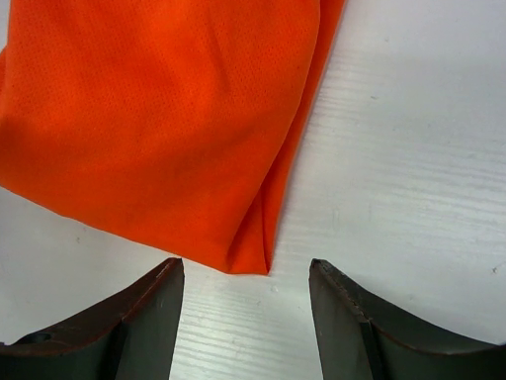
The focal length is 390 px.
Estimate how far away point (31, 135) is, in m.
0.15
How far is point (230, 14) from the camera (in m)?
0.15
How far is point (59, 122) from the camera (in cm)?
14.7
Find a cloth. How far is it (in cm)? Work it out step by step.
Location: (141, 106)
Edges: (6, 45), (303, 128)
Span in the image = √((303 − 6)² + (128 − 45)²) = 308 px
Real span ≈ 12.3 cm
Distance from the camera = focal length × real span ÷ span in the image = 390 × 12.3 ÷ 308 = 15.6 cm
